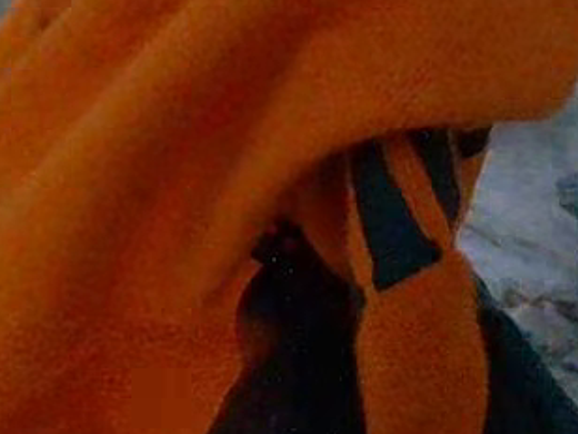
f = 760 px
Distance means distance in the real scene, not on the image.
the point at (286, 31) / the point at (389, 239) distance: 21mm
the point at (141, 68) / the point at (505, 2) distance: 36mm
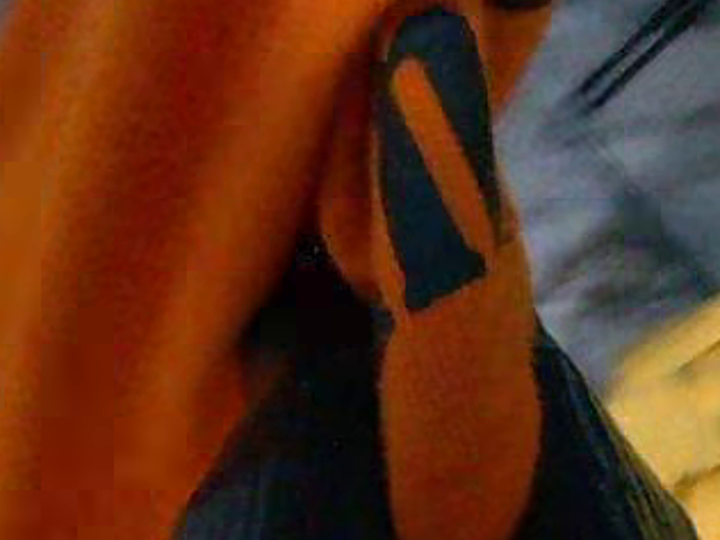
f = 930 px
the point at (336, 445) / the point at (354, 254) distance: 17mm
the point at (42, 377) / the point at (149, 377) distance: 10mm
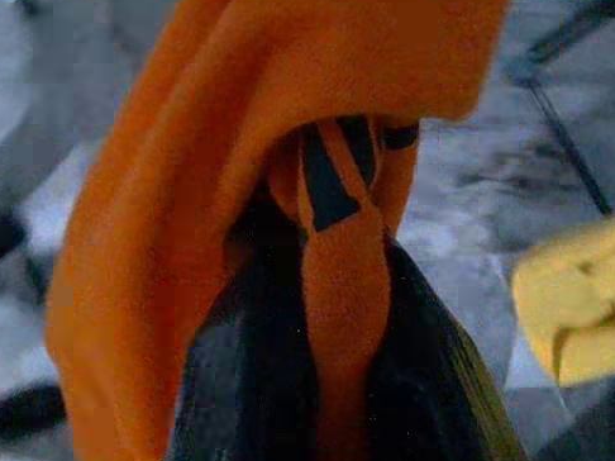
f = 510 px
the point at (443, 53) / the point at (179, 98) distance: 39mm
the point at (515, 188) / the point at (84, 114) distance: 788mm
